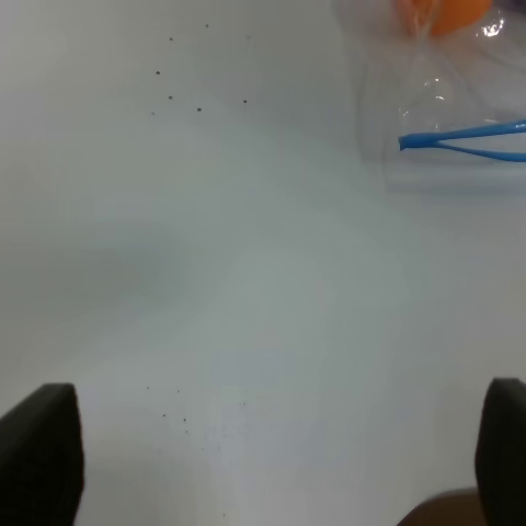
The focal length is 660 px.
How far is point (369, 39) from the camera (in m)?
0.361
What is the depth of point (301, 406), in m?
0.317
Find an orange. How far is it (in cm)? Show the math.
Pixel: (457, 16)
Opposite edges: (401, 18), (481, 18)
Size in pixels = 481 - 401 = 80 px
True size ≈ 4.1 cm
Distance from the camera = focal length · true size / size in pixels = 660 · 4.1 / 80 = 33.8 cm
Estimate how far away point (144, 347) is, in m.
0.321
